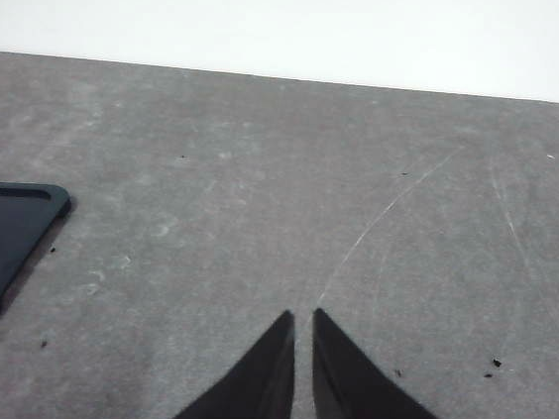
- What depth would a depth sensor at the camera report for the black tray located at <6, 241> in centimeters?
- It's roughly 31.7 centimeters from the lens.
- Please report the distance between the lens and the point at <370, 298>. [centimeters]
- About 29.9 centimeters from the camera.
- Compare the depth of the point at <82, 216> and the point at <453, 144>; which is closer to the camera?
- That's the point at <82, 216>.
